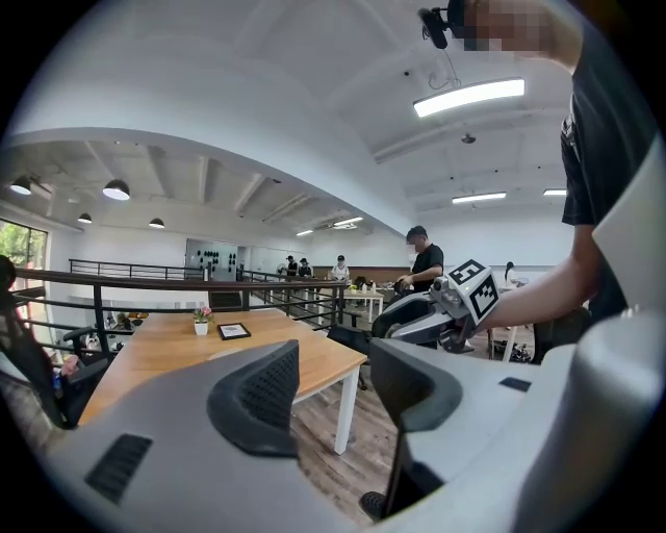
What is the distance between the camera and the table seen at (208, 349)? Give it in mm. 532 millimeters.
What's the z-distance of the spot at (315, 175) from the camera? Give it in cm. 177.8 centimeters.
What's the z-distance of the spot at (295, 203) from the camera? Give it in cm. 483.9 centimeters.
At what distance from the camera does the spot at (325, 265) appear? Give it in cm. 643.6 centimeters.
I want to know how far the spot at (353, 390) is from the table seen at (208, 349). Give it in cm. 70.0 centimeters.
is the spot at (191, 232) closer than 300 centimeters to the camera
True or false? False.
